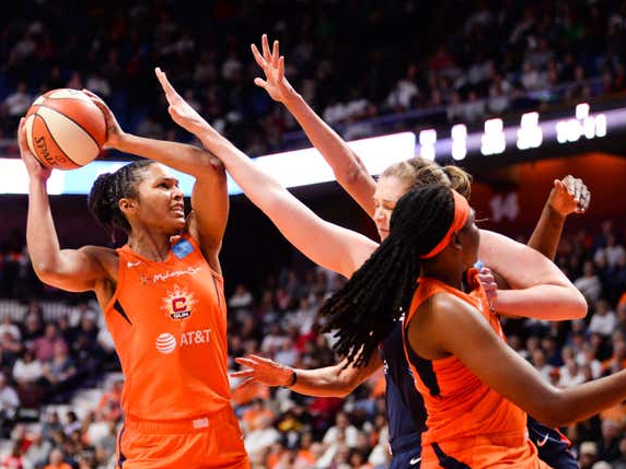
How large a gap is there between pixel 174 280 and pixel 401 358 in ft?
3.39

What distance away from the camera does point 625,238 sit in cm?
1350

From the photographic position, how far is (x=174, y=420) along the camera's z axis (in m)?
3.62

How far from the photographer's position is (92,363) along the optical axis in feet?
51.4

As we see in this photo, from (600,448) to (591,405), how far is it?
6916mm

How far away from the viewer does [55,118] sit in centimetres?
384

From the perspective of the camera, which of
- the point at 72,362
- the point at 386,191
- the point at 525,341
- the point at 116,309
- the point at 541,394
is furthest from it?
the point at 72,362

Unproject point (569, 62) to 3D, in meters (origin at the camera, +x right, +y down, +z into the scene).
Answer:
(3.27, -2.19, 12.76)

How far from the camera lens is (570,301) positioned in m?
3.33

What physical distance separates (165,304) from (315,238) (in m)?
0.67

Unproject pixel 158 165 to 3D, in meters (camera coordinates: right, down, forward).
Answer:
(-0.62, -0.28, 4.00)

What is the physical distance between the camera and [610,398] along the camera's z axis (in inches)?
100

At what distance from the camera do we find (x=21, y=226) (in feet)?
61.7

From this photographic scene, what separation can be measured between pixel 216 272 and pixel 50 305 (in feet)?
45.3

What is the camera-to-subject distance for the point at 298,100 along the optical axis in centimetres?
364

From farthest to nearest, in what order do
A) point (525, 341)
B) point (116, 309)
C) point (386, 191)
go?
point (525, 341), point (116, 309), point (386, 191)

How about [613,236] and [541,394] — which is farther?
[613,236]

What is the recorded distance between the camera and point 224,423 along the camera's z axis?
369 cm

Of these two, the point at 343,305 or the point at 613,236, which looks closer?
the point at 343,305

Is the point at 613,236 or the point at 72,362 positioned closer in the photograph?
the point at 613,236

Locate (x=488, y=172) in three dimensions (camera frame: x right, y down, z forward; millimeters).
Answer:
(2682, -953, 15296)

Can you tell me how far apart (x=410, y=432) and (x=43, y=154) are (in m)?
1.76

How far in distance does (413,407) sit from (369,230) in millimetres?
14235
